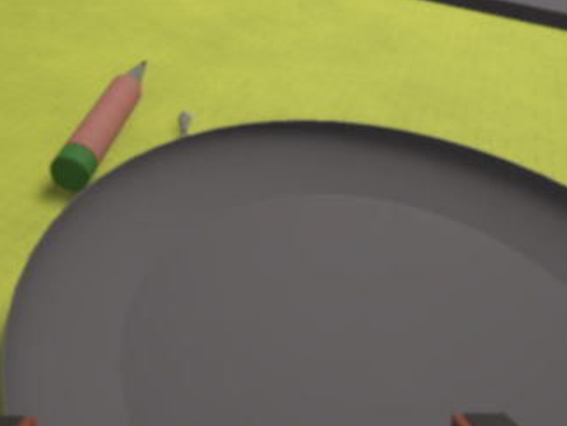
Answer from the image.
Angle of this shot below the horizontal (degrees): 36
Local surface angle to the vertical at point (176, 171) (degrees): 53
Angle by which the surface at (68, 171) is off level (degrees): 89
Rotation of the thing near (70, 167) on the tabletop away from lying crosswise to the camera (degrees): 86
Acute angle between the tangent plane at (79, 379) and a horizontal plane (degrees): 25
